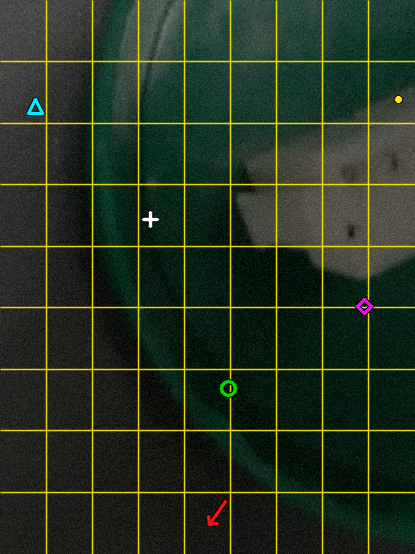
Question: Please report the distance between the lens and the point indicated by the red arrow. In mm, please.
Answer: 133 millimeters.

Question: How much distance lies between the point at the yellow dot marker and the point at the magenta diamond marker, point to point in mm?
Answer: 24 millimeters.

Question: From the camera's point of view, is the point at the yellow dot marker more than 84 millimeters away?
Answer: Yep.

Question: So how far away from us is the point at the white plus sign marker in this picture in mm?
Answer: 124 millimeters.

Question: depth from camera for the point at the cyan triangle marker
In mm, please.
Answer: 123 millimeters.

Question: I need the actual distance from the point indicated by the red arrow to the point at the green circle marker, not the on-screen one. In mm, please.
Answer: 16 millimeters.

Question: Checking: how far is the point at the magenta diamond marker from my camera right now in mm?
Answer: 132 millimeters.

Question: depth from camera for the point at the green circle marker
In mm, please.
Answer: 128 millimeters.

